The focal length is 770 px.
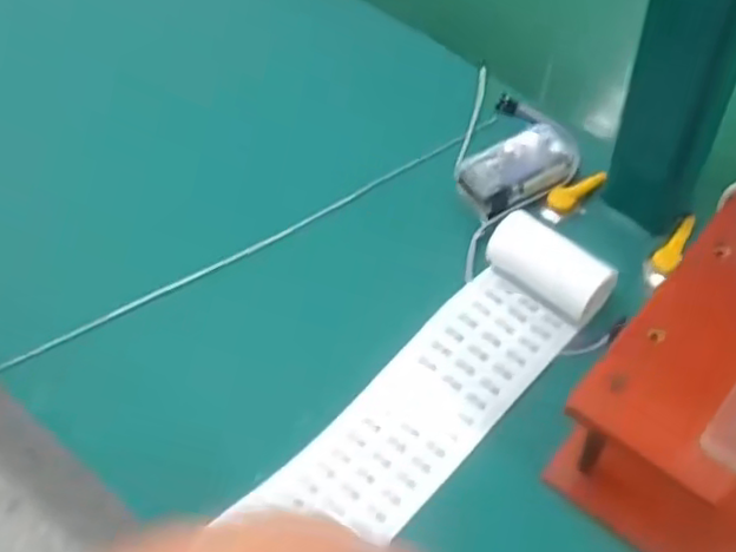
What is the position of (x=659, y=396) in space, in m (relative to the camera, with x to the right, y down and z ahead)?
(0.116, 0.048, 0.290)

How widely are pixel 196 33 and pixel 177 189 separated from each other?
7.01 inches

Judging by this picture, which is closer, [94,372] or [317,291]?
[94,372]

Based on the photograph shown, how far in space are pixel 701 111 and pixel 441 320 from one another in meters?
0.169

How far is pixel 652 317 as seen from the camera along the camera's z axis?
30.9 centimetres

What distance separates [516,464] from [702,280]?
127 mm

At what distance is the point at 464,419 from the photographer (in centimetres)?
39.0

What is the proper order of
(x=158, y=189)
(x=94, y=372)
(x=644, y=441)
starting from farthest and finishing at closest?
(x=158, y=189), (x=94, y=372), (x=644, y=441)

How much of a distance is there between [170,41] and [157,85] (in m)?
0.050

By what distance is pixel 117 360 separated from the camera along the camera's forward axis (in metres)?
0.479

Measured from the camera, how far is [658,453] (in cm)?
27.7

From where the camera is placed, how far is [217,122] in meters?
1.005

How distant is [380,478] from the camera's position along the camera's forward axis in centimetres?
38.0

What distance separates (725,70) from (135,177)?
0.752 metres

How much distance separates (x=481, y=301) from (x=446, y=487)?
10.8cm

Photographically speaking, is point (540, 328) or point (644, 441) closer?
point (644, 441)

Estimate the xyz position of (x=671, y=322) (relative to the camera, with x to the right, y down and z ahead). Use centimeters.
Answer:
(12.7, 1.9, 30.8)

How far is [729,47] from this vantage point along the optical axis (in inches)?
13.54

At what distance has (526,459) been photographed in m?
0.366

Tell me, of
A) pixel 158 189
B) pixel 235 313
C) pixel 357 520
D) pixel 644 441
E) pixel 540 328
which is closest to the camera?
pixel 644 441

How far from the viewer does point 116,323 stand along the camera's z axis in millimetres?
476

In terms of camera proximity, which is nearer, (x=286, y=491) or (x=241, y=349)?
(x=286, y=491)

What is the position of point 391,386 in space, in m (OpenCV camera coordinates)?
(0.013, 0.059, 0.406)
